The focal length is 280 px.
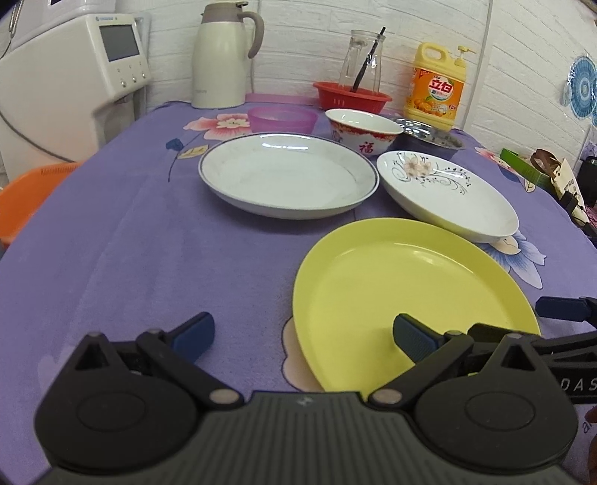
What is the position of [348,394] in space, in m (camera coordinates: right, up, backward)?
(0.010, -0.036, -0.061)

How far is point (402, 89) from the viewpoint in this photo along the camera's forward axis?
665 millimetres

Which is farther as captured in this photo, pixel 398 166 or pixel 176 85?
pixel 176 85

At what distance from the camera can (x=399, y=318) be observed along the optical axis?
0.444ft

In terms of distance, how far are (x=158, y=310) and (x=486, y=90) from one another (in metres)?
1.00

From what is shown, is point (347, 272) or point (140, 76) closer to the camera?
point (347, 272)

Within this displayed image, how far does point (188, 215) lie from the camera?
0.23 metres

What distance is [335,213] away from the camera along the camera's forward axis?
0.21 m

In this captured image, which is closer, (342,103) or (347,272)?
(347,272)

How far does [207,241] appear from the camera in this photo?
0.669 feet

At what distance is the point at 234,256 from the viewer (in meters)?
0.20

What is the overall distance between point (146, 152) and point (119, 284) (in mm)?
247

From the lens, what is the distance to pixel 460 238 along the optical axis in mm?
213

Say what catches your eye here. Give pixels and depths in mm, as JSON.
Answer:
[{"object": "desk", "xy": [150, 238], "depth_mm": 197}]

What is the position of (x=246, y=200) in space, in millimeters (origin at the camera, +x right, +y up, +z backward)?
(-46, 36, -201)

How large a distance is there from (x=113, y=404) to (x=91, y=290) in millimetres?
149

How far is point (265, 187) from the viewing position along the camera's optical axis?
0.855ft

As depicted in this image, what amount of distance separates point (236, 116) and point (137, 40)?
0.40 m
